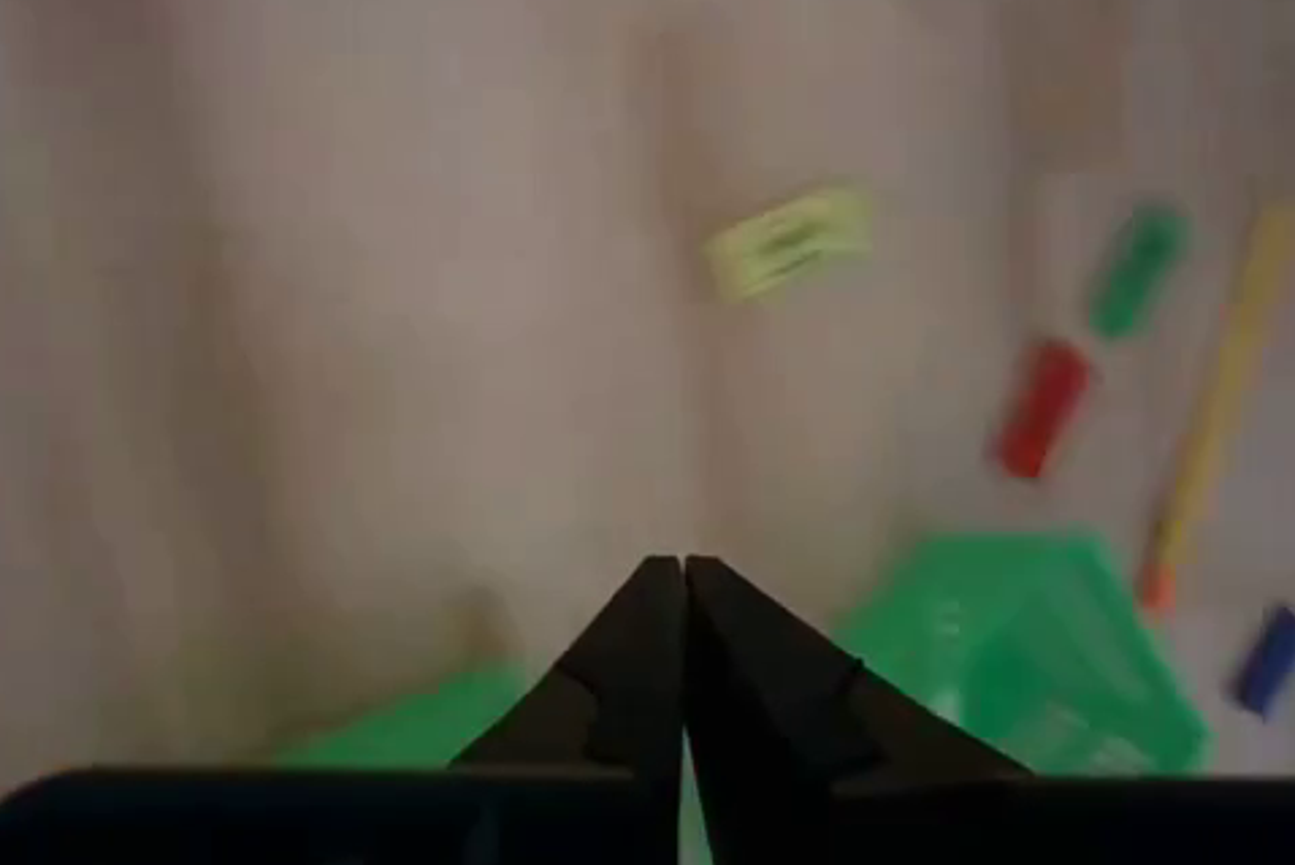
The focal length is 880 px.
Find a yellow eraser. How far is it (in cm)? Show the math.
Location: (814, 229)
Opposite edges: (778, 208), (803, 274)
Size in the image = √((803 - 778)² + (274 - 208)²) = 71 px
Physical size ≈ 2.1 cm
Depth = focal length × physical size / size in the image = 880 × 2.1 / 71 = 26.0 cm
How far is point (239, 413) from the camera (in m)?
0.208
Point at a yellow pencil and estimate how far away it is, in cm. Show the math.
Location: (1277, 231)
Opposite edges: (1156, 612), (1289, 205)
Size in the image = √((1289 - 1156)² + (612 - 205)²) = 428 px
Physical size ≈ 17.1 cm
Depth = focal length × physical size / size in the image = 880 × 17.1 / 428 = 35.2 cm
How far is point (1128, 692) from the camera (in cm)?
28.9
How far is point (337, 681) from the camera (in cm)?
22.7
